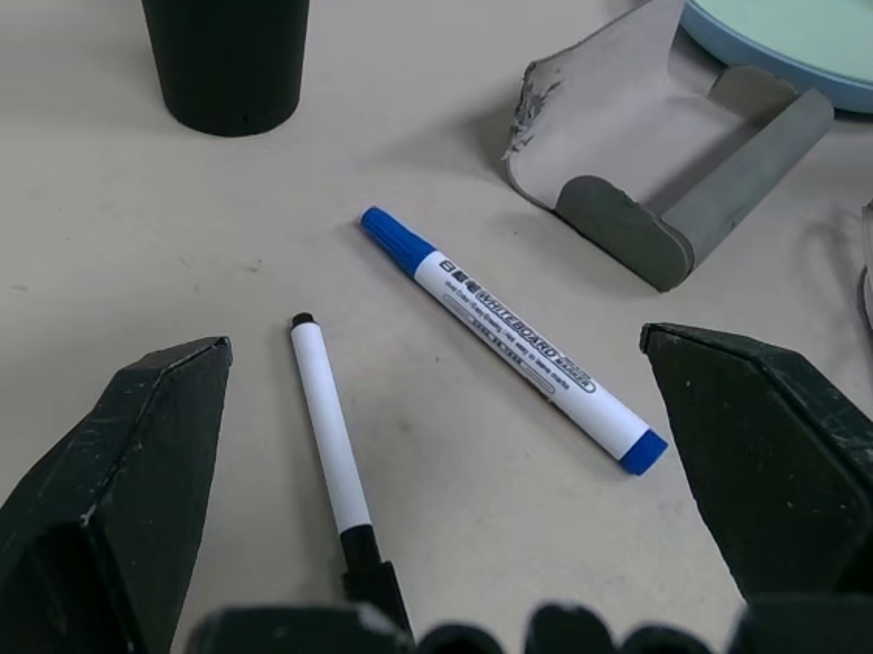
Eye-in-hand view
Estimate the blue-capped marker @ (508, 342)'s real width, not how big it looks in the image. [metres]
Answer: 0.012 metres
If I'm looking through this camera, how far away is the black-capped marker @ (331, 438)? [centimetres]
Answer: 14.8 centimetres
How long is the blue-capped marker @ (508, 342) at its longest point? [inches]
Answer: 4.4 inches
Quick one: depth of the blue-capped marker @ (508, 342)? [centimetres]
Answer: 17.3 centimetres
